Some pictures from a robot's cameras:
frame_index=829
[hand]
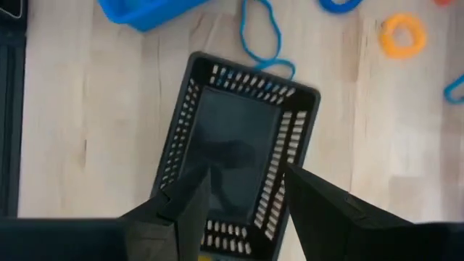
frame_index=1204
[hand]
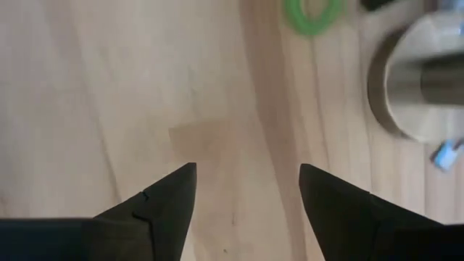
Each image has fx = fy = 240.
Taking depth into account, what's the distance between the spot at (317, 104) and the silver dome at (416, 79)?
2.8 in

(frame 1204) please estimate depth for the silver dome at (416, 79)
6.7 in

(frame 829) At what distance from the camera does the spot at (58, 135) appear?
8.8 in

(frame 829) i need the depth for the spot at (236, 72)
7.7 in

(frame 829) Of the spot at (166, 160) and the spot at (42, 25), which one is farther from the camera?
the spot at (42, 25)

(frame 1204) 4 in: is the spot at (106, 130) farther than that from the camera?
yep

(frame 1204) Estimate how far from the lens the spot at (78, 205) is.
6.7 in

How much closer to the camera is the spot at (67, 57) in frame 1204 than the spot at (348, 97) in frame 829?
4.1 in

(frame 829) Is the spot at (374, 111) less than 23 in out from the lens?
yep

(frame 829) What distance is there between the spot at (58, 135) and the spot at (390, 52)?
14.1 in

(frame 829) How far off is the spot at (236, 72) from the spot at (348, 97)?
5.5 in

